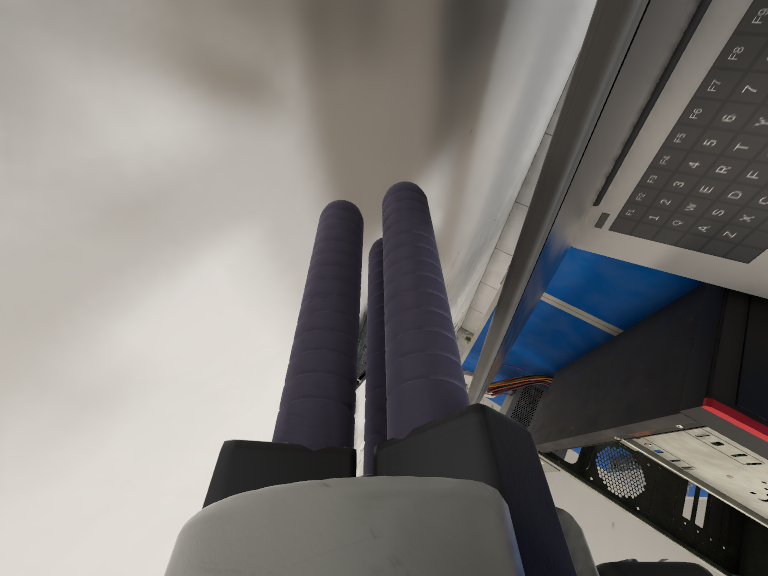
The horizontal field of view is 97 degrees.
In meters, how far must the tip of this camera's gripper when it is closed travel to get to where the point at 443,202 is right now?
0.34

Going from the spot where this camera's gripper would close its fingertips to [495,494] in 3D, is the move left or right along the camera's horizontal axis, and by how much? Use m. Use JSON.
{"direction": "right", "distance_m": 0.016}

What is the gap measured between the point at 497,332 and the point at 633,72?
0.09 metres

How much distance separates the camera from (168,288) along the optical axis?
14.8 cm

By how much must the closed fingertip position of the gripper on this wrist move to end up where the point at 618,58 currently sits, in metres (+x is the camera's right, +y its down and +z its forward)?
(0.040, -0.008, -0.084)

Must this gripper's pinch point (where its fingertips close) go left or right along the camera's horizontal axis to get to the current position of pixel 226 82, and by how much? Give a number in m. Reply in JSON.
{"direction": "left", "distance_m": 0.056}

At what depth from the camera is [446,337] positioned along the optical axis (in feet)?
0.24

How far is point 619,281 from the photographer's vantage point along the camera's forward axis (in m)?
0.45

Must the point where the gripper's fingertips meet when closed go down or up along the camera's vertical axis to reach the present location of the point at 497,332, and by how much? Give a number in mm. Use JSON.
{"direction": "down", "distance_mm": 47}

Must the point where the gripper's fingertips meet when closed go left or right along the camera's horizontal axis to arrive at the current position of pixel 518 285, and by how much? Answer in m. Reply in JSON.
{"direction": "right", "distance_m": 0.045}

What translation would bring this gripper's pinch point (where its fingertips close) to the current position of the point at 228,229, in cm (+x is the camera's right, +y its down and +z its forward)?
(-7.2, 0.1, 2.3)

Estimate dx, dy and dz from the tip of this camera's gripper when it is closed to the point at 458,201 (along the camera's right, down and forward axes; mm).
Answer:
(118, -106, 387)

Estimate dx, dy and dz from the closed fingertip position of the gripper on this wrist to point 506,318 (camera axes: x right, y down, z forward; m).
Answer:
(0.047, 0.040, -0.014)

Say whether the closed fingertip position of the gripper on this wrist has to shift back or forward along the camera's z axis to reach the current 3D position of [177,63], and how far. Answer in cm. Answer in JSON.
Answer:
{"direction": "back", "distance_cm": 2.9}

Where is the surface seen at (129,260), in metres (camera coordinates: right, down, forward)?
(-0.096, -0.010, 0.127)

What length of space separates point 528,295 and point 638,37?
101 mm

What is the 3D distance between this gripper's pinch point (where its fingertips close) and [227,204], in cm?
7.1

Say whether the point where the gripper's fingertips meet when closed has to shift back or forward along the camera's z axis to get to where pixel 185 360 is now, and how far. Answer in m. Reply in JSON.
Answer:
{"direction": "forward", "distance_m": 0.040}

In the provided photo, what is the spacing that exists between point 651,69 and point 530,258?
0.300 feet

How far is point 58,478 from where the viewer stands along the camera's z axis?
146 millimetres
